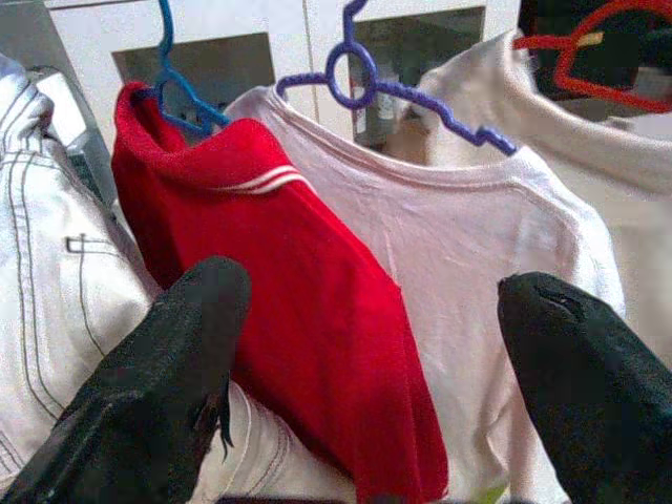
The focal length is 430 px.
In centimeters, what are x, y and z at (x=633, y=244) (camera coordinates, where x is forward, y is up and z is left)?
(26.9, 0.5, -18.8)

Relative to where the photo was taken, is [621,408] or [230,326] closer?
[621,408]

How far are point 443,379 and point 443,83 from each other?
233mm

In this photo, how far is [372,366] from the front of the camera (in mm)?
217

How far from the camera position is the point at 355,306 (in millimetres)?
218

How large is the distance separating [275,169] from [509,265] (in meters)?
0.153

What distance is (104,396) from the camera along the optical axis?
58mm

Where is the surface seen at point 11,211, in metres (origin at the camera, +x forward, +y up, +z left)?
(0.196, 0.018, 0.153)

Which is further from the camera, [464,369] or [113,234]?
[464,369]

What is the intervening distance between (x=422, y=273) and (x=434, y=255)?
2.0cm

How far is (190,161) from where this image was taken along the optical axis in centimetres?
23.9

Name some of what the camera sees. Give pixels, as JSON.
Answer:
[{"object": "red shirt", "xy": [293, 315]}]

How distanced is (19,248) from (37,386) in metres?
0.064

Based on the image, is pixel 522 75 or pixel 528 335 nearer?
pixel 528 335

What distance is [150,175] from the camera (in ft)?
1.003

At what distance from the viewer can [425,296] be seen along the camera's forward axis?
1.029ft

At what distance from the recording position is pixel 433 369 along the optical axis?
1.128ft

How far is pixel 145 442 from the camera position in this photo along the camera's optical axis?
6.1 centimetres
